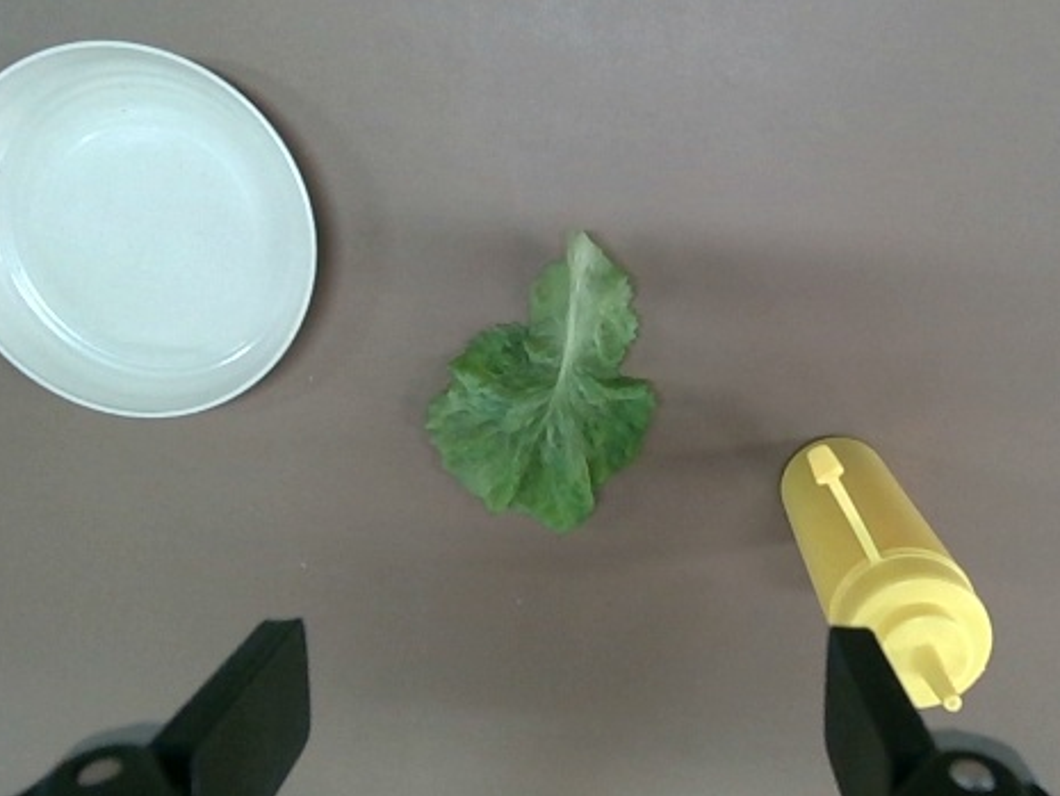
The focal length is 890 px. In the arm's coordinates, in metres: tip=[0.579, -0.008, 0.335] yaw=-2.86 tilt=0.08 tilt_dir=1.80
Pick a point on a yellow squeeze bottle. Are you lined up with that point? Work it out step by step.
Yellow squeeze bottle: at (885, 562)
Going straight down, the gripper lands at: (611, 318)
Gap right in the image ≈ 0.116 m
Gap up in the image ≈ -0.079 m
Image right, in the arm's axes = (cos(yaw), sin(yaw)) = (cos(-2.86), sin(-2.86)) = (-0.961, -0.278)
Image up, in the arm's axes = (-sin(yaw), cos(yaw)) = (0.278, -0.961)
Move = gap right × image right + gap up × image up = 0.116 × (-0.961, -0.278) + (-0.079) × (0.278, -0.961) = (-0.133, 0.044) m
Goal = tip + move = (0.579, -0.008) + (-0.133, 0.044) = (0.446, 0.036) m
Length of the move = √((-0.133)² + 0.044²) = 0.140 m
Lined up (within 0.02 m)? 0.140 ≥ 0.02, so no
